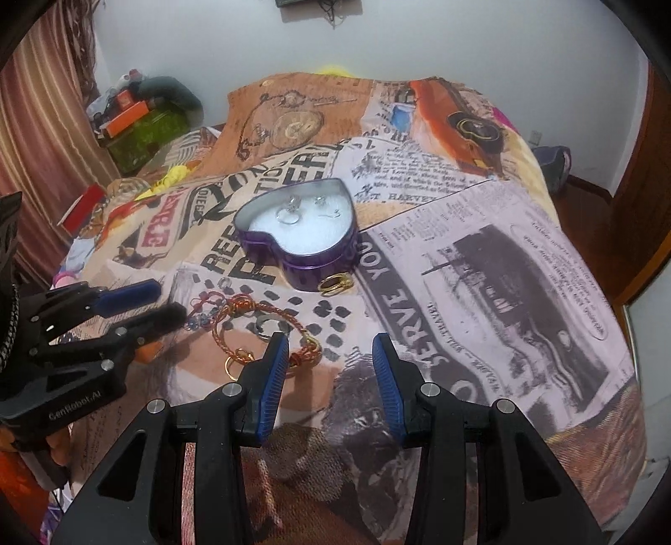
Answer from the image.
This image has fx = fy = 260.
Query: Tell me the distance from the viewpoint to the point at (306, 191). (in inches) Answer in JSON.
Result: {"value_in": 8.7}
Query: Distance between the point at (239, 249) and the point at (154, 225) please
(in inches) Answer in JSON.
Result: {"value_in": 6.3}
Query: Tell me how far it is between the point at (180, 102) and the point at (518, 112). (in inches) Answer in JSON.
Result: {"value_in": 79.0}
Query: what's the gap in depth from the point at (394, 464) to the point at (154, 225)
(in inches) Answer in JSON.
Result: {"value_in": 7.2}
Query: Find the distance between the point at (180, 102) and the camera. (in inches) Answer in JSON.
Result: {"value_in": 45.2}
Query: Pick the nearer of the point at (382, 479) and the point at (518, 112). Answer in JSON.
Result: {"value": "point at (382, 479)"}
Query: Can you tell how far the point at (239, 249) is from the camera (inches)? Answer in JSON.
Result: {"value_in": 8.6}
